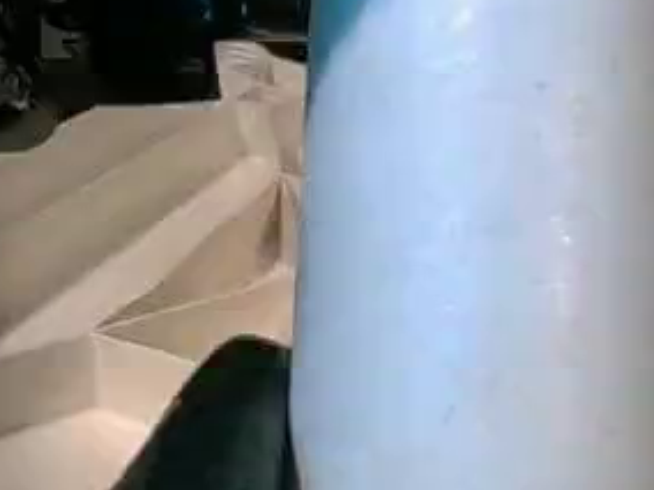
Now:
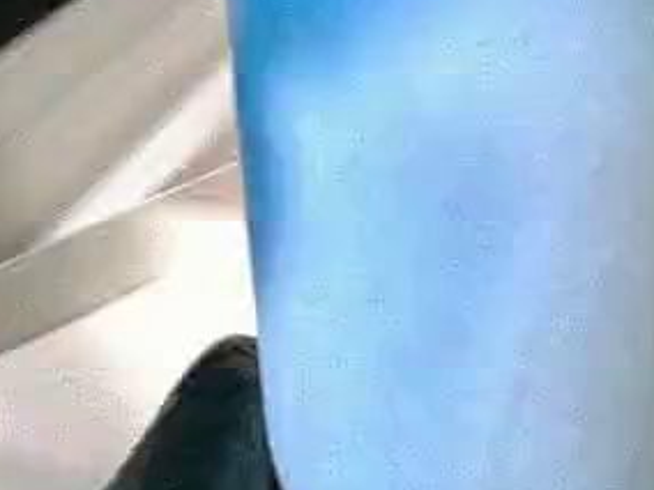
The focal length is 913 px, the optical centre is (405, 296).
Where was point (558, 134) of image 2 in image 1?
[559, 352]
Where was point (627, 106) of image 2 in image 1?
[608, 338]
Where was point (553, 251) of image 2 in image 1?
[545, 435]
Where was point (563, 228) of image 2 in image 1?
[553, 419]
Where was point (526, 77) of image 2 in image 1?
[542, 309]
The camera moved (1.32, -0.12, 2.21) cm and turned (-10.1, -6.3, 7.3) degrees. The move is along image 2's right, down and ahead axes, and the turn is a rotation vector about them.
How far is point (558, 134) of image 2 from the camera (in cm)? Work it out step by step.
In image 1: (559, 352)
Lens distortion: small
With the camera's turn undone = (559, 352) rotated by (10.1, 6.3, -7.3) degrees = (662, 163)
Parallax in x = 662 - 558 = 104 px
Pixels from centre = 662 - 405 = 257 px
Depth = (focal length * move right - pixels from centre * move ahead) / parallax = (913 * 1.32 - 257 * 2.21) / 104 = (1205.16 - 567.97) / 104 = 637.19 / 104 = 6.1 cm
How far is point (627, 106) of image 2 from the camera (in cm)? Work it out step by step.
In image 1: (608, 338)
Lens distortion: small
With the camera's turn undone = (608, 338) rotated by (10.1, 6.3, -7.3) degrees = (712, 141)
Parallax in x = 712 - 627 = 85 px
Pixels from centre = 712 - 405 = 307 px
Depth = (focal length * move right - pixels from centre * move ahead) / parallax = (913 * 1.32 - 307 * 2.21) / 85 = (1205.16 - 678.47) / 85 = 526.69 / 85 = 6.2 cm
